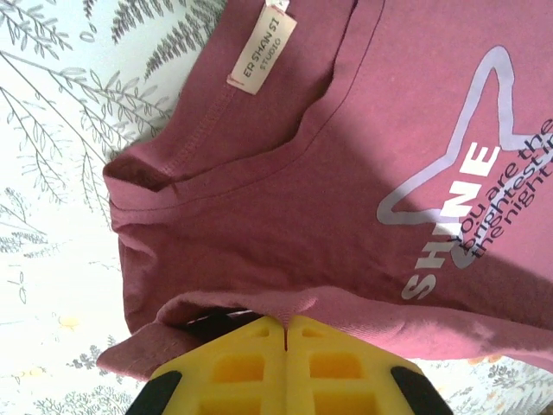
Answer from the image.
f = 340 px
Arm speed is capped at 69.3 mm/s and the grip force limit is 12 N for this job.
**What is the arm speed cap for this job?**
69.3 mm/s

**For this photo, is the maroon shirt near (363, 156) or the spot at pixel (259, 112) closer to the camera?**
the spot at pixel (259, 112)

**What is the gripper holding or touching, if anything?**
The gripper's yellow fingers are pinching the edge of the maroon shirt.

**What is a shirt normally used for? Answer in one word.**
Wearing

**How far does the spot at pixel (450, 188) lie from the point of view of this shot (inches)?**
10.0 inches

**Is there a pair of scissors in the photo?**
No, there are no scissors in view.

